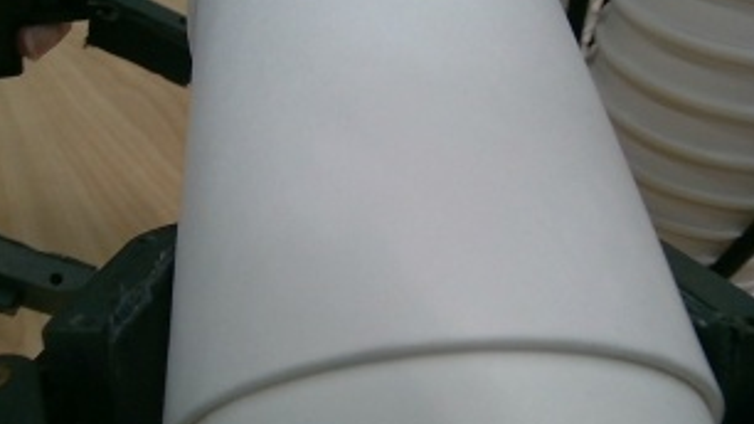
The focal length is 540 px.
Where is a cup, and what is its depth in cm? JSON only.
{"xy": [402, 213], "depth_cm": 5.2}
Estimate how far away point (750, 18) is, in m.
0.124
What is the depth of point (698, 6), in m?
0.130
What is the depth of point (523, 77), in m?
0.062
